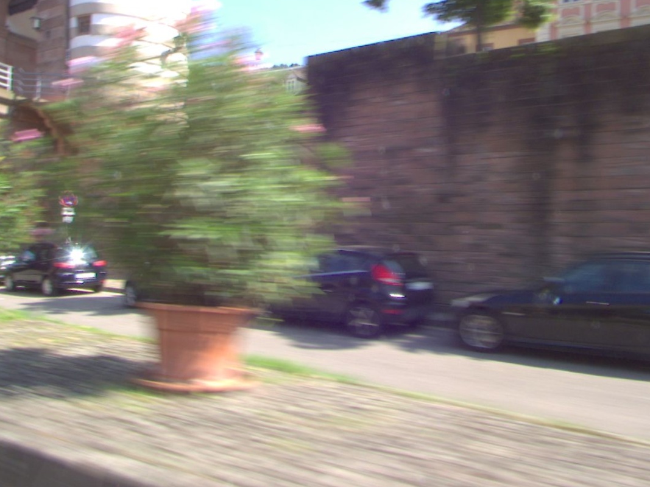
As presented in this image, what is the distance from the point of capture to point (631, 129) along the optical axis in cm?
1011

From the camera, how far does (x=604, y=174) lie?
10377 mm

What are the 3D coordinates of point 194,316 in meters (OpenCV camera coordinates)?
(-0.93, 0.49, 4.27)

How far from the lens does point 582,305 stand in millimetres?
7627

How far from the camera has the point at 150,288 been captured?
445 centimetres

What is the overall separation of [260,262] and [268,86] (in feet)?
4.20

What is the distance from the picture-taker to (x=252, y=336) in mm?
10329

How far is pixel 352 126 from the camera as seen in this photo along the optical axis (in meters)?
13.4

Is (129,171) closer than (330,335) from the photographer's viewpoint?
Yes

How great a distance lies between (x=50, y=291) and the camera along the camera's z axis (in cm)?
1709

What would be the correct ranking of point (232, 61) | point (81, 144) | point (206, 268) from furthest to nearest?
point (206, 268)
point (81, 144)
point (232, 61)

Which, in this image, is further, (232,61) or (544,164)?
(544,164)

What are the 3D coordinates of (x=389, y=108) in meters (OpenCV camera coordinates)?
(1.40, -2.82, 12.89)

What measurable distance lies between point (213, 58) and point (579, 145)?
8.55 m

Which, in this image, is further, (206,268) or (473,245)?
(473,245)

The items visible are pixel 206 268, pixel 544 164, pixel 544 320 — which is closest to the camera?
pixel 206 268

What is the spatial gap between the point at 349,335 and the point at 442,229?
3227mm

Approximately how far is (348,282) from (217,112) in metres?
6.27

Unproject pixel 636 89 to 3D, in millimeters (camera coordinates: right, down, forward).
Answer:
(5306, -2530, 10037)

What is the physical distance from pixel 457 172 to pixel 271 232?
27.1ft

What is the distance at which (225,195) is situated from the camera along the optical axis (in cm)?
402

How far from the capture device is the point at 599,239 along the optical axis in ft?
34.1

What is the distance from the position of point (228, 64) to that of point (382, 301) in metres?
6.47
